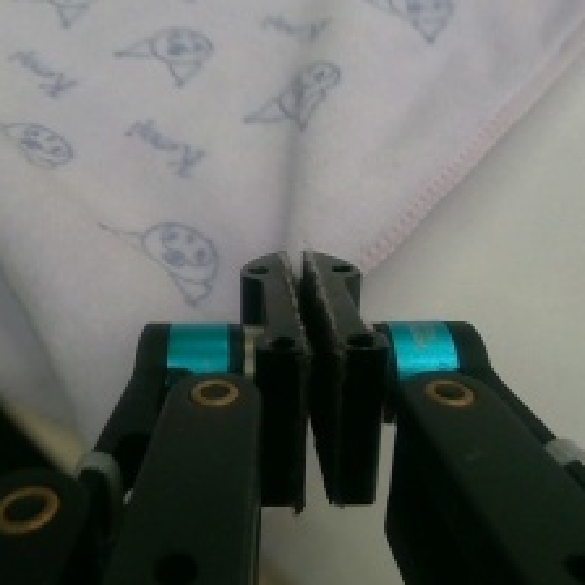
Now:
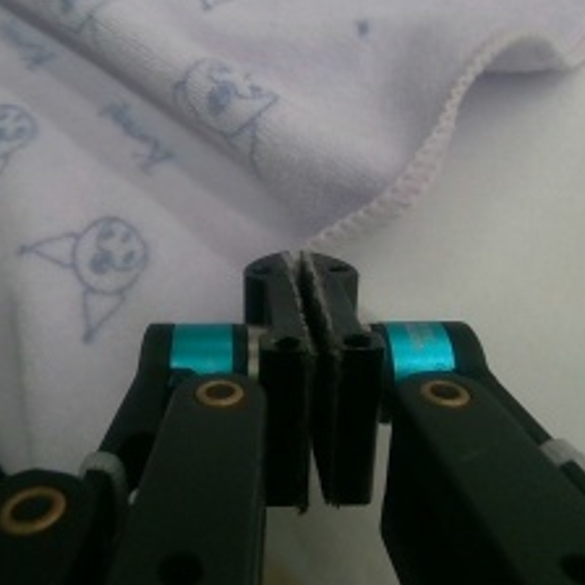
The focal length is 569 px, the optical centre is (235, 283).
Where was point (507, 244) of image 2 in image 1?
[447, 261]
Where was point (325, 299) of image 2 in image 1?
on the gripper
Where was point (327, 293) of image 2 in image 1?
on the gripper
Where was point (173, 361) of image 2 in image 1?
on the gripper
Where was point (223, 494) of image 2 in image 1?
on the gripper
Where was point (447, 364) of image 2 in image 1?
on the gripper
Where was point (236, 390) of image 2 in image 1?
on the gripper
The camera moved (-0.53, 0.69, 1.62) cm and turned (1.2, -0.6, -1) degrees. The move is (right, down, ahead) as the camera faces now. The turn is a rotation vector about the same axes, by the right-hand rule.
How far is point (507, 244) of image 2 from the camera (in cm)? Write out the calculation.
In image 1: (447, 261)
Lens distortion: small
Corrected for the turn = (447, 261) rotated by (-1.2, 0.6, 1) degrees = (454, 277)
Parallax in x = 454 − 507 = -53 px
Pixels from centre = 454 − 235 = 219 px
Depth = (focal length × move right − pixels from centre × move ahead) ÷ parallax = (569 × (-0.53) − 219 × 1.62) ÷ (-53) = (-301.57 − 354.78) ÷ (-53) = -656.35 ÷ (-53) = 12.4 cm
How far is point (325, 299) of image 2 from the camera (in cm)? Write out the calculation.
In image 1: it moves with the camera, so can't triangulate
Depth ≈ 8.9 cm
